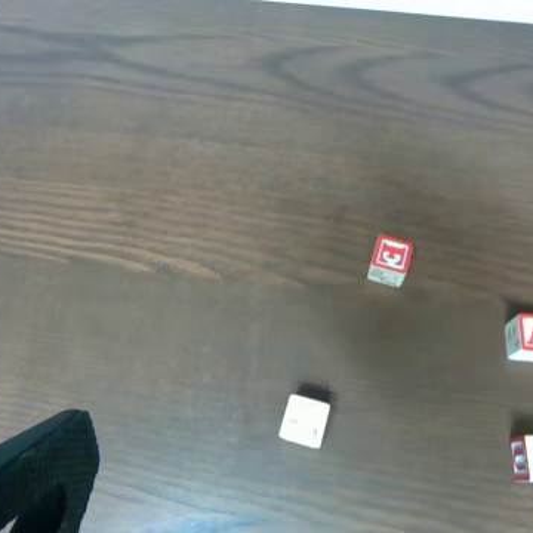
end effector to the plain white block at <307, 412> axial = 194 millimetres
gripper lateral delta to the plain white block at <307, 412> = Left: 4 millimetres
